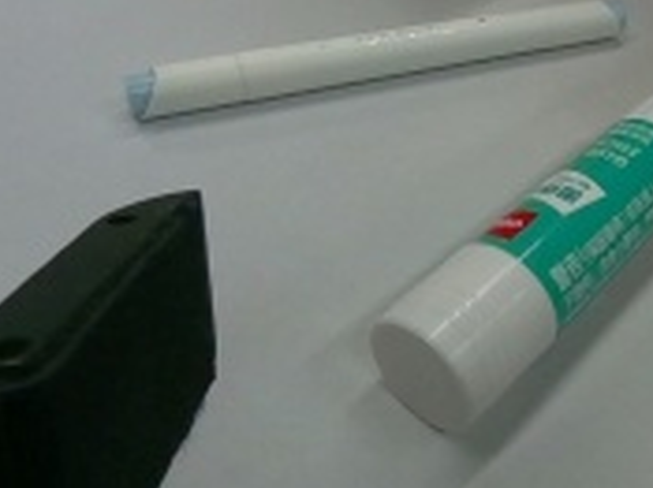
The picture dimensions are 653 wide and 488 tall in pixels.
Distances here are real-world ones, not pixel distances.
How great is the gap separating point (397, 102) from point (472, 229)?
49mm

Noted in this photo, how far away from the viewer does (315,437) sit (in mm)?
158

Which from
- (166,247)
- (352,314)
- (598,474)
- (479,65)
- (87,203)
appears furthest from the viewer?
(479,65)

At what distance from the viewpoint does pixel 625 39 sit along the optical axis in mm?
244

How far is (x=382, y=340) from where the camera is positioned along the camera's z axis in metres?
0.15

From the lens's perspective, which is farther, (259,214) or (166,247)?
(259,214)

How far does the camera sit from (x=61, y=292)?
0.255 ft

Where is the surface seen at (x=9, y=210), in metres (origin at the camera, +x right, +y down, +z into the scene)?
(-0.070, -0.008, 0.196)

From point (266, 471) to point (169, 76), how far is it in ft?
0.34

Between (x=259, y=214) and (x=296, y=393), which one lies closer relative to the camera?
(x=296, y=393)

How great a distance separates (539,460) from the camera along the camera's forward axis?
153 millimetres

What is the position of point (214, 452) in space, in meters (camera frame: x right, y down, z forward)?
(-0.019, 0.038, 0.157)

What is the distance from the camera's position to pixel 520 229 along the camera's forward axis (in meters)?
0.16

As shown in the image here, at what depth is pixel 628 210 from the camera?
0.538 feet

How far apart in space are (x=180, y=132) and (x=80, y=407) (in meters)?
0.15

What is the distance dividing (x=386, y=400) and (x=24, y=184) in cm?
10.1

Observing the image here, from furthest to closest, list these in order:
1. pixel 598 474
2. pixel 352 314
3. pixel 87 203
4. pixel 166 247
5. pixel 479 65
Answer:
pixel 479 65 → pixel 87 203 → pixel 352 314 → pixel 598 474 → pixel 166 247

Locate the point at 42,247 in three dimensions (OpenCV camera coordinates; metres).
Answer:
(-0.060, 0.000, 0.189)

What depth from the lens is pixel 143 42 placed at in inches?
9.40

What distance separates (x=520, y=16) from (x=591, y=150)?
72 millimetres

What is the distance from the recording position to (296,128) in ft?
0.70

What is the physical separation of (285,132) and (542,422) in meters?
0.10

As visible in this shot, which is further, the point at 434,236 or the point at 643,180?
the point at 434,236
